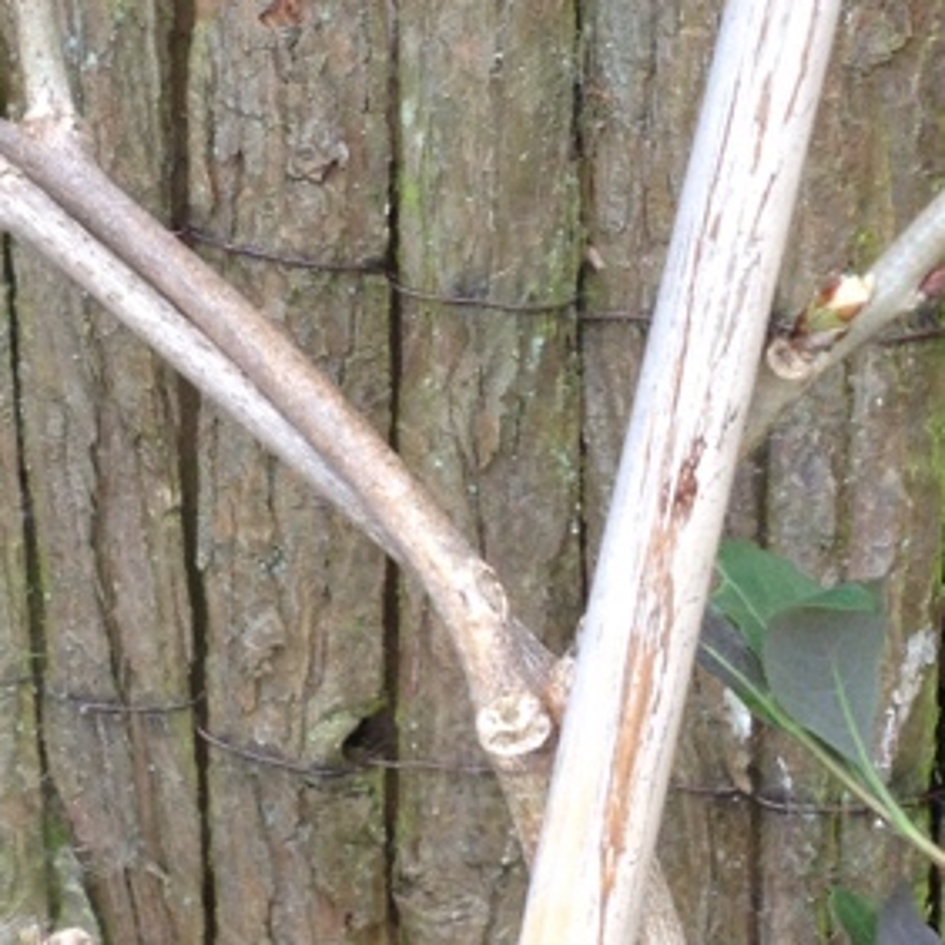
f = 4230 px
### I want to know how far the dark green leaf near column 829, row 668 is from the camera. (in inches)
Estimated at 29.1 in.

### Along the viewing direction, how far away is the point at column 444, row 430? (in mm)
I'd say 877 mm.

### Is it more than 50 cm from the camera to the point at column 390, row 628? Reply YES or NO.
YES.

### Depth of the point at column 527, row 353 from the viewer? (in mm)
Somewhere near 871 mm.

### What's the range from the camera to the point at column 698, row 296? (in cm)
Its depth is about 61.0 cm.

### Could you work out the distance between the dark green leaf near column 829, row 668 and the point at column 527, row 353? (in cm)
About 14.5 cm apart.

